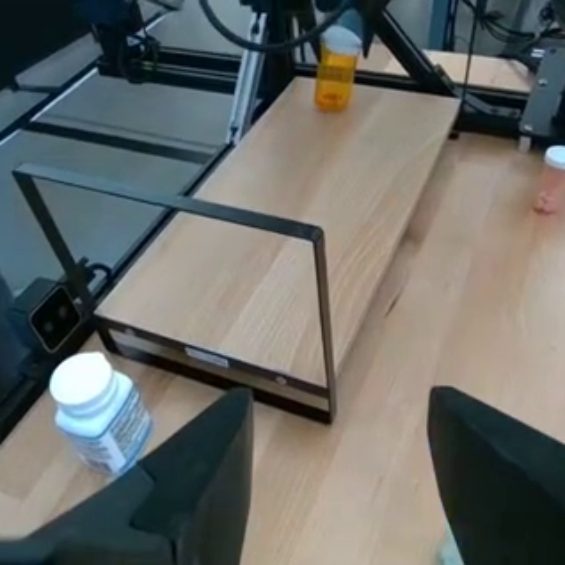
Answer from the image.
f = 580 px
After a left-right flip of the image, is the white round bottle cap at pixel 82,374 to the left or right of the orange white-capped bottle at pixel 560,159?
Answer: Right.
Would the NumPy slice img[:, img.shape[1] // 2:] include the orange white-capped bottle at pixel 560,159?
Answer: Yes.
